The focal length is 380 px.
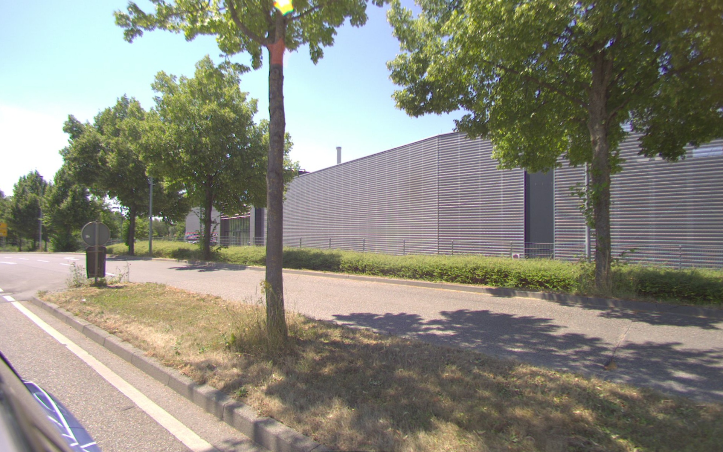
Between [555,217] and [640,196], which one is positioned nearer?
[640,196]

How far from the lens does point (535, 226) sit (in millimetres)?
19269

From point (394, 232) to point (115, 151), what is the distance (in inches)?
715

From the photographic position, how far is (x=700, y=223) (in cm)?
1509

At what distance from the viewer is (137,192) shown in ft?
82.0

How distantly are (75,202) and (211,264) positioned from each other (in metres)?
28.7

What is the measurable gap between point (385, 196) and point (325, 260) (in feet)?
34.9

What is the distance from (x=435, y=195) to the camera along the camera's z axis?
906 inches

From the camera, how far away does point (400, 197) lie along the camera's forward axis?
25.8 m

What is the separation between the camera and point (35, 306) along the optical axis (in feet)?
25.2

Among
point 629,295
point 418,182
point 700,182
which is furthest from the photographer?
point 418,182

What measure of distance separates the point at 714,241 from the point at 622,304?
1263 cm

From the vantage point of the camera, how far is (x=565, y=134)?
1099cm

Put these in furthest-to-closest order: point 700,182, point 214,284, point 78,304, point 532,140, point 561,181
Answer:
point 561,181, point 700,182, point 214,284, point 532,140, point 78,304

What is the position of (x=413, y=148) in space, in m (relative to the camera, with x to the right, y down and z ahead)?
(3.81, -4.89, 24.97)

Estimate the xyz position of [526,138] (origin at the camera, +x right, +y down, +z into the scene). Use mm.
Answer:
(4311, -2099, 9465)

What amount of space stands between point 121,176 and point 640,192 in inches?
1066

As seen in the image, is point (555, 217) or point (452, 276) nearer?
point (452, 276)

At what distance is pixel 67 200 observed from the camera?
3549cm

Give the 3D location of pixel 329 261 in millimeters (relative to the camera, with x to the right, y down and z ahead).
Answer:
(-1259, 1677, 17781)

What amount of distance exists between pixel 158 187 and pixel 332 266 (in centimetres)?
1312

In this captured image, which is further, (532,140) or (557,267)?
(557,267)

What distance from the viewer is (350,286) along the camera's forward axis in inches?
396
